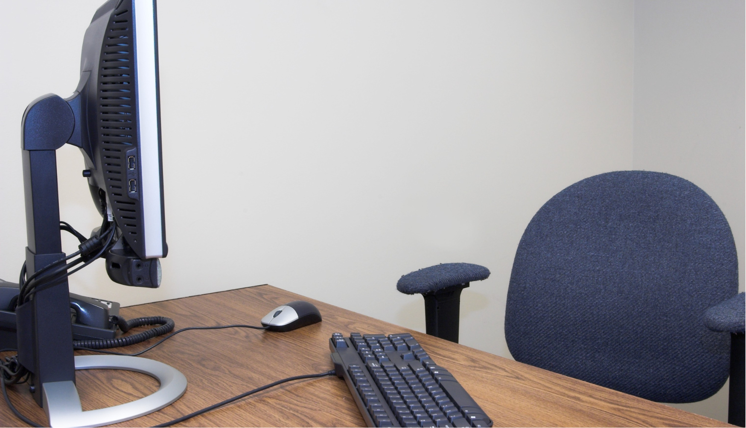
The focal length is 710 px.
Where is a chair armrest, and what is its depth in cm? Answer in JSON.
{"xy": [441, 277], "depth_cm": 136.1}
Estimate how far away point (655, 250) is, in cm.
138.7
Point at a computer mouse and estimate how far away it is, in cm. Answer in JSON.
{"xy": [292, 316], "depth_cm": 130.9}
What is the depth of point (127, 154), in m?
0.97
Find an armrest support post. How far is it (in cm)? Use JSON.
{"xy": [443, 312], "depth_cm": 139.6}
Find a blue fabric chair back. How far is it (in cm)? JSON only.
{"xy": [626, 287], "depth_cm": 141.0}
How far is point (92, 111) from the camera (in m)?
0.99
